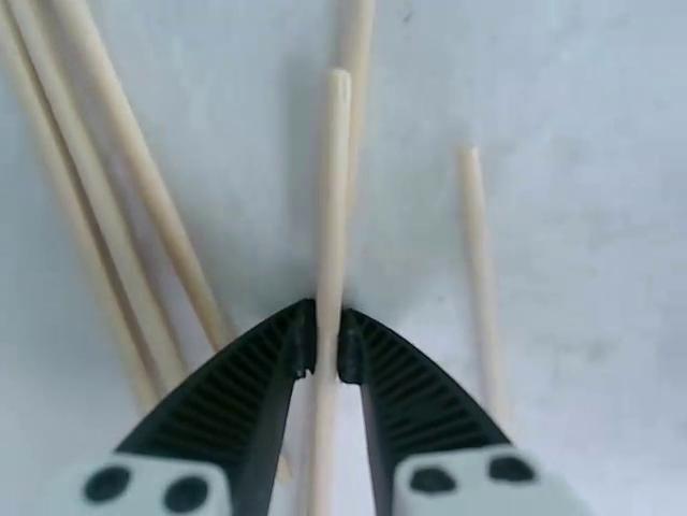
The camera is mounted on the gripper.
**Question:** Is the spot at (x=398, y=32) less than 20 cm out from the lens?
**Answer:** yes

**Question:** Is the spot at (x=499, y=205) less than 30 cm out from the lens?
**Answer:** yes

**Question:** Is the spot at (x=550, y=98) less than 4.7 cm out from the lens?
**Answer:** no

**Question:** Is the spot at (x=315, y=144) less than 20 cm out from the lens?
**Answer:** yes

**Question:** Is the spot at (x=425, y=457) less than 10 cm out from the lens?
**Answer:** yes

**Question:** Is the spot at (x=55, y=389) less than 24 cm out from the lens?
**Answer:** yes

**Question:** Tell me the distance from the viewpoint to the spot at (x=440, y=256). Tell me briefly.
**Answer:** 12.2 cm, roughly.

